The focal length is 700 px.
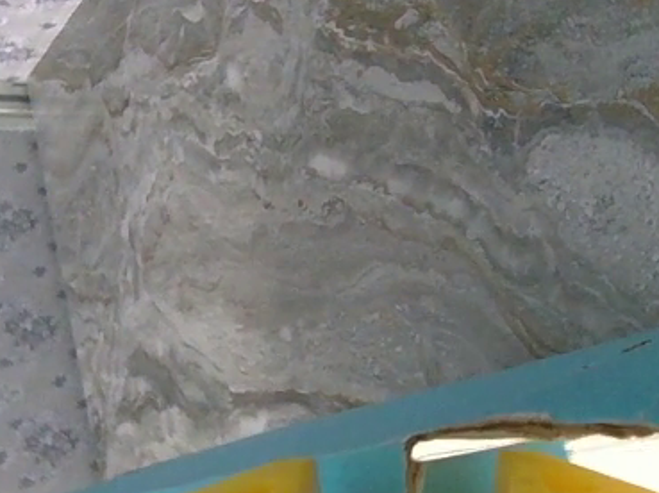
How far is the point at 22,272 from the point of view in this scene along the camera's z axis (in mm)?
750

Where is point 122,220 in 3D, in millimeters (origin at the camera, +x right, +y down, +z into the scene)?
(-176, -23, 617)

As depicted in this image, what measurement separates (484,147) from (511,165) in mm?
17

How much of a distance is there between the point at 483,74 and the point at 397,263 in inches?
4.29

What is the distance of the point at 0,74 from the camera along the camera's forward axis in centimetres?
74.0

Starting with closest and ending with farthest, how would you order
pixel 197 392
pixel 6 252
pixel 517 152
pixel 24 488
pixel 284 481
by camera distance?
pixel 284 481 → pixel 517 152 → pixel 197 392 → pixel 24 488 → pixel 6 252

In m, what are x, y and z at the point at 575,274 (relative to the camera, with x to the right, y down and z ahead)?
(0.104, 0.012, 0.286)

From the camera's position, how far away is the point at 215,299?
1.679 feet

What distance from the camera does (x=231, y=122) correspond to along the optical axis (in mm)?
474

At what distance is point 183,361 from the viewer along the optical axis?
0.558 meters

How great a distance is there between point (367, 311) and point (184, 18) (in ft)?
0.867

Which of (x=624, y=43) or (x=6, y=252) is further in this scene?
(x=6, y=252)

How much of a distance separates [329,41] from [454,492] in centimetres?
33.2

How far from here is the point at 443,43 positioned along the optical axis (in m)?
0.329

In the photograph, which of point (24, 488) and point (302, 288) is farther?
point (24, 488)

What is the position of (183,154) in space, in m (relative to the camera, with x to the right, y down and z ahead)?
(-0.107, -0.069, 0.529)

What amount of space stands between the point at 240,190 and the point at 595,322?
266 millimetres

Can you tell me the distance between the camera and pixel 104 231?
648 mm

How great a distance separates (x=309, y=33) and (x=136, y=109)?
9.02 inches

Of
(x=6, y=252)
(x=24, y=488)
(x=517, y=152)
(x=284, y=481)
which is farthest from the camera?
(x=6, y=252)

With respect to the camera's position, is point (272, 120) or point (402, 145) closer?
point (402, 145)

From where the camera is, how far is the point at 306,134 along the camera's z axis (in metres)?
0.415

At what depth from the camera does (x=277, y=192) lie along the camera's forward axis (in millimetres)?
443
